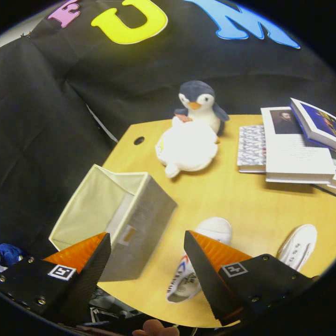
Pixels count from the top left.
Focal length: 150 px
Prompt: Let me know the depth of point column 164, row 261. Reply in plain English.
Response: The camera is 29.9 cm from point column 164, row 261.

Prompt: What's the distance to the beige fabric storage box @ column 117, row 217 from the camera position? Reply in plain English.
Response: It's 44.1 cm away.

Prompt: Tell me whether the wooden table @ column 241, row 200 is closer to the camera than the white plush toy @ column 187, row 147. Answer yes or no.
Response: Yes.

Prompt: What's farther from the viewpoint: the penguin plush @ column 199, row 108 or point column 35, row 241? Reply in plain English.
Response: Looks like point column 35, row 241.

Prompt: How far does the camera sit from point column 265, row 127? Reply in plain English.
Response: 33.8 cm or so.

Prompt: Which lies at the greater depth: point column 116, row 240 or point column 30, row 205? Reply in plain English.
Response: Point column 30, row 205 is the farther one.

